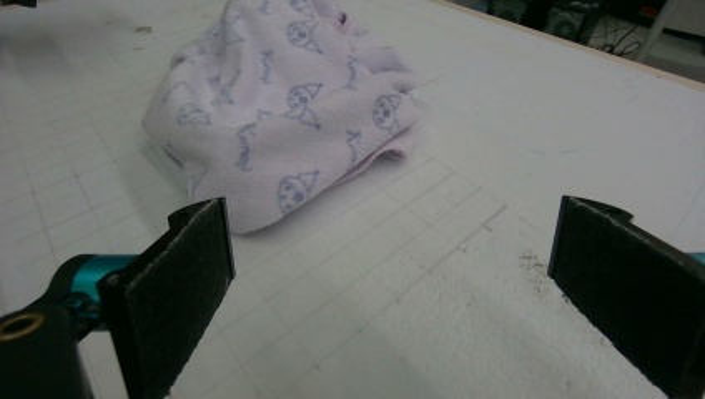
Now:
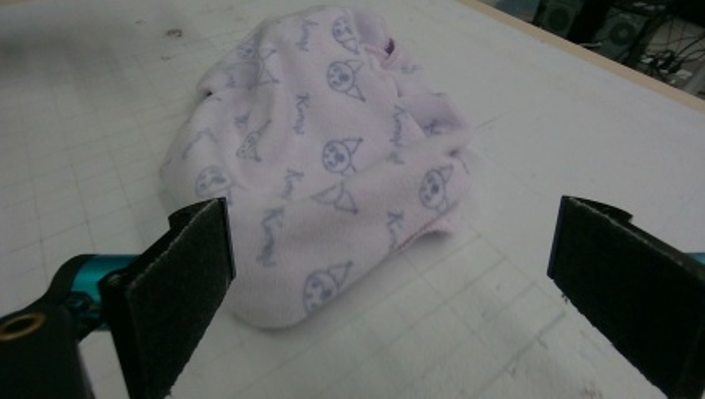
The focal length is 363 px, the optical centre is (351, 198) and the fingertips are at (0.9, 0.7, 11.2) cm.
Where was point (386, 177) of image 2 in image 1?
[342, 99]
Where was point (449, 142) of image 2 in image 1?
[397, 78]
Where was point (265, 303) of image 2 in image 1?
[245, 204]
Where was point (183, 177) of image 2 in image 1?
[165, 116]
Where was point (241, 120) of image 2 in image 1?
[214, 80]
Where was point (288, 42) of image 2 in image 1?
[250, 8]
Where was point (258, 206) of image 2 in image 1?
[233, 126]
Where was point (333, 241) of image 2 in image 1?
[301, 152]
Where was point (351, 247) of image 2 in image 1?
[317, 158]
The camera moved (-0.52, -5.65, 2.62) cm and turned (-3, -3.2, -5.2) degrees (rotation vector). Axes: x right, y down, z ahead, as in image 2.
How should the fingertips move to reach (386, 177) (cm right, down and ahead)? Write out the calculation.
In image 1: (342, 99)
Lens distortion: small
Corrected for the turn = (342, 99) rotated by (3, 3.2, 5.2) degrees = (372, 79)
Disparity in y = 79 - 177 = -98 px
Pixels from centre = 79 - 198 = -119 px
Depth = (focal length * move down - pixels from centre * move ahead) / disparity = (363 * (-5.65) - (-119) * 2.62) / (-98) = (-2050.95 - (-311.78)) / (-98) = -1739.17 / (-98) = 17.7 cm
Right of the camera = (x - centre x) * depth / focal length = (386 - 351) * 17.7 / 363 = 1.7 cm
Down from the camera = (y - centre y) * depth / focal length = (177 - 198) * 17.7 / 363 = -1.0 cm
Offset = (right, down, depth) - fingertips = (1.7, -1.0, 17.7) - (0.9, 0.7, 11.2) = (0.8, -1.7, 6.5) cm
Is that point where the fingertips would close? no
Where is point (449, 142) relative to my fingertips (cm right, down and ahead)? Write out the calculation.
In image 1: (397, 78)
Lens distortion: small
Corrected for the turn = (397, 78) rotated by (3, 3.2, 5.2) degrees = (431, 61)
Disparity in y = 61 - 142 = -81 px
Pixels from centre = 61 - 198 = -137 px
Depth = (focal length * move down - pixels from centre * move ahead) / disparity = (363 * (-5.65) - (-137) * 2.62) / (-81) = (-2050.95 - (-358.94)) / (-81) = -1692.01 / (-81) = 20.9 cm
Right of the camera = (x - centre x) * depth / focal length = (449 - 351) * 20.9 / 363 = 5.6 cm
Down from the camera = (y - centre y) * depth / focal length = (142 - 198) * 20.9 / 363 = -3.2 cm
Offset = (right, down, depth) - fingertips = (5.6, -3.2, 20.9) - (0.9, 0.7, 11.2) = (4.7, -3.9, 9.7) cm
Is that point where the fingertips would close? no
